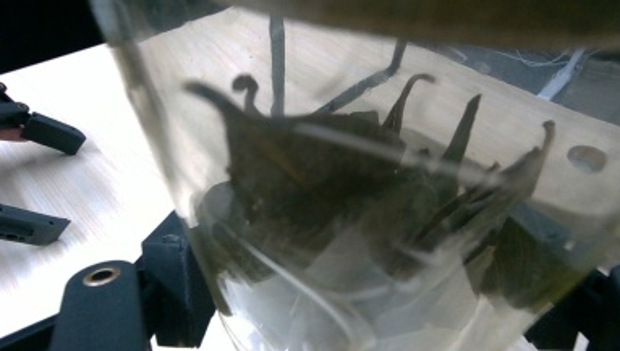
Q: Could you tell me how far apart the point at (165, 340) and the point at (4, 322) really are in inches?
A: 8.4
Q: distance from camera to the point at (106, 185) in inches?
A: 11.4
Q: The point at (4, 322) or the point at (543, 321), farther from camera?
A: point at (4, 322)
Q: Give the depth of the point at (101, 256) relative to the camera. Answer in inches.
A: 9.7
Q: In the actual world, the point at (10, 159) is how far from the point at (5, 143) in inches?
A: 1.0
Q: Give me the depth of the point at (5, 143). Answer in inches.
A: 12.6
